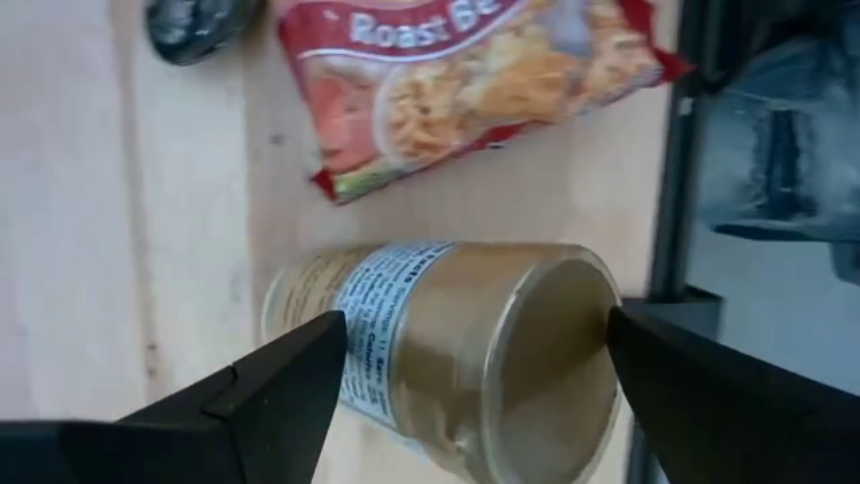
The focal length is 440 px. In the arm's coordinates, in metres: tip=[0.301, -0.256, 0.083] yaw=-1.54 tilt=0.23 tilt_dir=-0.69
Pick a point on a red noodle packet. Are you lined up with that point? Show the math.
Red noodle packet: at (469, 74)
Where the gripper would land: (473, 321)
Offset right in the image ≈ 0.009 m
Offset up in the image ≈ 0.069 m
Image right, in the arm's axes = (cos(yaw), sin(yaw)) = (cos(-1.54), sin(-1.54)) = (0.031, -1.000)
Image up, in the arm's axes = (-sin(yaw), cos(yaw)) = (1.000, 0.031)
Move = offset right × image right + offset up × image up = 0.009 × (0.031, -1.000) + 0.069 × (1.000, 0.031) = (0.069, -0.007) m
New position = tip + move = (0.301, -0.256) + (0.069, -0.007) = (0.370, -0.263) m
Distance to move = √(0.069² + (-0.007)²) = 0.069 m
Lined up (within 0.02 m)? 0.069 ≥ 0.02, so no
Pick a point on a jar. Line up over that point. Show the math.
Jar: at (457, 351)
Where the gripper would land: (473, 321)
Offset right in the image ≈ -0.009 m
Offset up in the image ≈ 0.001 m
Image right, in the arm's axes = (cos(yaw), sin(yaw)) = (cos(-1.54), sin(-1.54)) = (0.031, -1.000)
Image up, in the arm's axes = (-sin(yaw), cos(yaw)) = (1.000, 0.031)
Move = offset right × image right + offset up × image up = -0.009 × (0.031, -1.000) + 0.001 × (1.000, 0.031) = (0.001, 0.009) m
New position = tip + move = (0.301, -0.256) + (0.001, 0.009) = (0.302, -0.247) m
Distance to move = √(0.001² + 0.009²) = 0.009 m
Lined up to begin with (within 0.02 m)? 0.009 < 0.02, so yes
